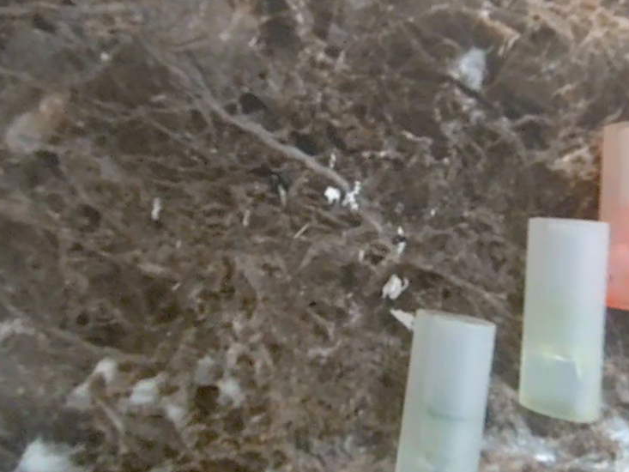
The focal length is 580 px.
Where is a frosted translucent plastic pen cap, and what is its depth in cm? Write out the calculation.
Position in the image: (565, 298)
Opposite edges: (523, 317), (605, 322)
Span in pixels = sqrt((605 - 523)^2 + (322 - 317)^2) = 82 px
Actual span ≈ 1.5 cm
Depth = focal length * actual span / span in pixels = 580 * 1.5 / 82 = 10.6 cm
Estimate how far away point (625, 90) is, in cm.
12.8
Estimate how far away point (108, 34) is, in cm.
10.4
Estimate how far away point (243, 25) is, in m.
0.11
